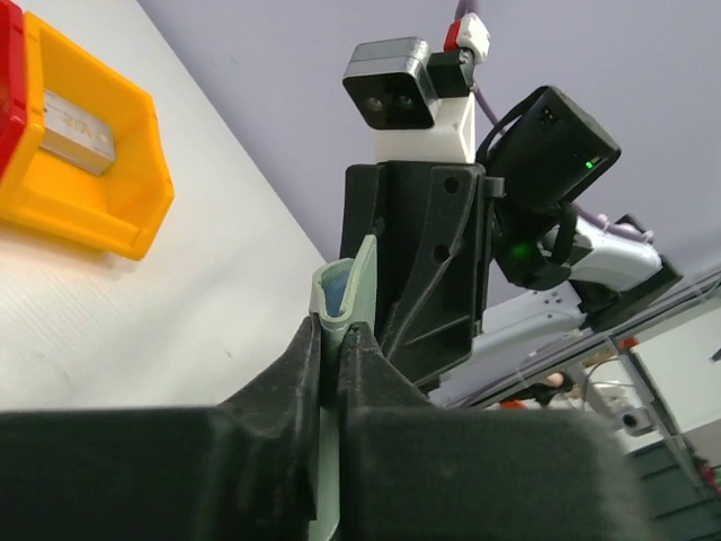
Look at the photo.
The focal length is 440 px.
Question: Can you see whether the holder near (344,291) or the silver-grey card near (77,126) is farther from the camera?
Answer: The silver-grey card

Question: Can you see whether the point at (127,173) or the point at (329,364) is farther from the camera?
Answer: The point at (127,173)

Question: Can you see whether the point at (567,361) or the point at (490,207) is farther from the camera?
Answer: The point at (567,361)

